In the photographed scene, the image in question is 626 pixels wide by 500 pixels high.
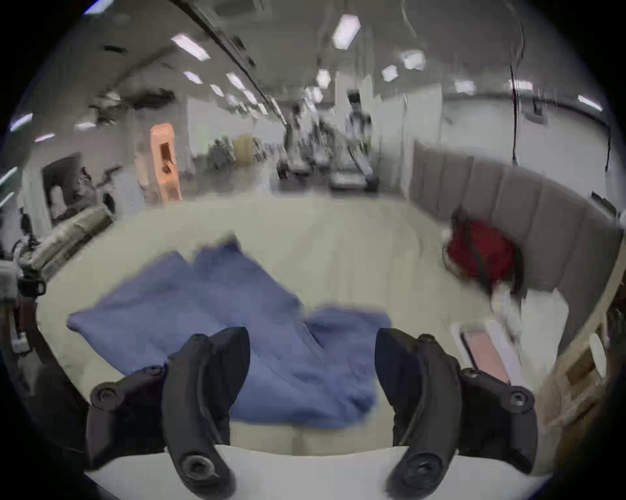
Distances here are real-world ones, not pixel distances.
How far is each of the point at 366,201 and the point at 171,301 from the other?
101.9 cm

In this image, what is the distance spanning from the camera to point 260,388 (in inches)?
7.93

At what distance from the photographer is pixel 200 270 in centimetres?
42.3

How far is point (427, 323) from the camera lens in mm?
309

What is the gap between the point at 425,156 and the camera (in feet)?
2.56

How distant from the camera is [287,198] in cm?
102.7

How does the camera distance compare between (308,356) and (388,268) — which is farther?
(388,268)

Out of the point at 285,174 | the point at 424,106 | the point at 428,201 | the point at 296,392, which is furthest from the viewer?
the point at 285,174

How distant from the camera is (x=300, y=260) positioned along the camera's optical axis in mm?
492

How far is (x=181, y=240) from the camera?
1.876ft

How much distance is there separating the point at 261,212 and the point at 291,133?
10.672ft

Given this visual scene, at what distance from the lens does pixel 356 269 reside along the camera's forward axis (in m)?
0.46

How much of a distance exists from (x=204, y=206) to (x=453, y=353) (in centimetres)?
119.2

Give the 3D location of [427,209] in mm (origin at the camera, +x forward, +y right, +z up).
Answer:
(818, 585, 207)

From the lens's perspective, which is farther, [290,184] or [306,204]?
[290,184]

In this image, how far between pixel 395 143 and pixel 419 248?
3.29 metres

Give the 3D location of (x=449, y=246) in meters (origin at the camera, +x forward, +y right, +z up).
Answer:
(0.495, 0.443, 0.013)

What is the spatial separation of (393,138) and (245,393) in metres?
3.96

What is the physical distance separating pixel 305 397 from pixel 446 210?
0.85 metres

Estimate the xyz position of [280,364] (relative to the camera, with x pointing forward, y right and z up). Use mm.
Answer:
(241, -48, -172)

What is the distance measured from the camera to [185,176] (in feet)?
18.50

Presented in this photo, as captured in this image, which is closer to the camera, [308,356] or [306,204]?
[308,356]

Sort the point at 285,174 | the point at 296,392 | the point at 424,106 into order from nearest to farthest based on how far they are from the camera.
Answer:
the point at 296,392 < the point at 424,106 < the point at 285,174
